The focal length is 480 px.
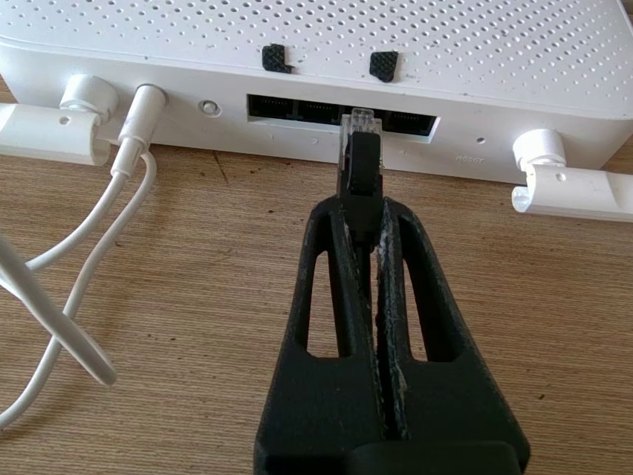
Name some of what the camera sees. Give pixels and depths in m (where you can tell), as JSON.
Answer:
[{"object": "flat white perforated plastic router", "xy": [319, 28], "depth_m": 0.138}, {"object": "black-booted ethernet cable", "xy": [360, 165]}]

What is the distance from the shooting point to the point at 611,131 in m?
0.138

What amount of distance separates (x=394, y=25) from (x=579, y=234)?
0.087m

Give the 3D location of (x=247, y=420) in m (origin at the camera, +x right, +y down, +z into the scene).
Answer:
(-0.017, 0.044, 0.116)

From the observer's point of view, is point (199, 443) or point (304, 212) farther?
point (304, 212)

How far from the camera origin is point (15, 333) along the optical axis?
0.399 feet

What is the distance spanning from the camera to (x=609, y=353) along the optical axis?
0.134m

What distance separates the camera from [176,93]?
135 millimetres

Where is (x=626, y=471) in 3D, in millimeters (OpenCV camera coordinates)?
(76, 58, 119)

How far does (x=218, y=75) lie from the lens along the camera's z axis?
128mm

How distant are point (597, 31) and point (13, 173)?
0.606ft

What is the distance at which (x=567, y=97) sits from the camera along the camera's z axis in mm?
135

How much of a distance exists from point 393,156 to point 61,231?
101 mm

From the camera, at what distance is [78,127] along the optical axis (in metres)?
0.124

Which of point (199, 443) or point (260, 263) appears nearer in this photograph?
point (199, 443)

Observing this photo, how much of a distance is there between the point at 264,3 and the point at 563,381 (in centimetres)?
13.4

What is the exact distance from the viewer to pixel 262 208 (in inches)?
5.79
